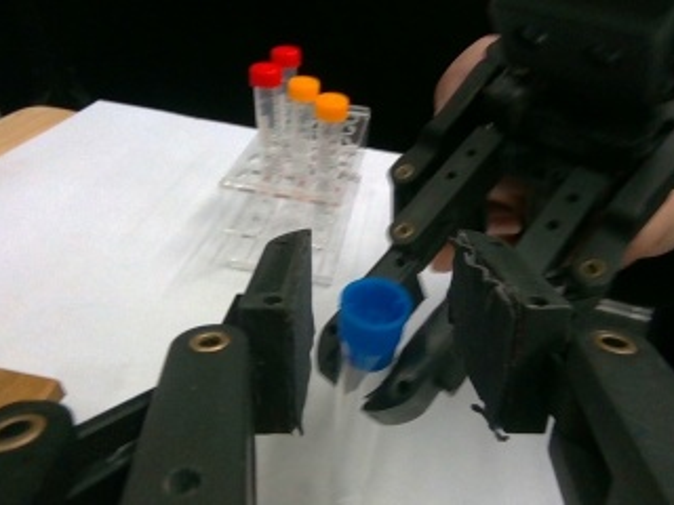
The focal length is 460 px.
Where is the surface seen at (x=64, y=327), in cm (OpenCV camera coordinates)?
(-16.9, 4.6, 28.4)

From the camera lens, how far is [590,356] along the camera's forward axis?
0.212 ft

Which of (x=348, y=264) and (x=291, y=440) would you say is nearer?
(x=291, y=440)

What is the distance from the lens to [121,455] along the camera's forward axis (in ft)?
0.21

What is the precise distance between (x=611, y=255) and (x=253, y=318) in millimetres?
99

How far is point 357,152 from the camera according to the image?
361 mm

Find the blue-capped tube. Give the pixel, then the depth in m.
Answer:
[373,320], 0.110 m

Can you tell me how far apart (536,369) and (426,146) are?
0.335 ft

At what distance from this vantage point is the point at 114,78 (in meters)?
1.24

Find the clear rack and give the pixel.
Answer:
(295, 179)

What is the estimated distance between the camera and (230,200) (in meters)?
0.41

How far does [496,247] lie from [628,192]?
60 millimetres

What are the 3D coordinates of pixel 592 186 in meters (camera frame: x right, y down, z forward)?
(0.073, -0.019, 0.130)

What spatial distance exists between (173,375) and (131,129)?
0.50 metres

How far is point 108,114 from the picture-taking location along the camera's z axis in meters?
0.52

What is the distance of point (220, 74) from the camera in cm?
105.3

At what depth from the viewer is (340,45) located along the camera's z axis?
2.919 ft

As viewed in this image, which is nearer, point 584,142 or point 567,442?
point 567,442

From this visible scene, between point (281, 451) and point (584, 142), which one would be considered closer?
point (584, 142)
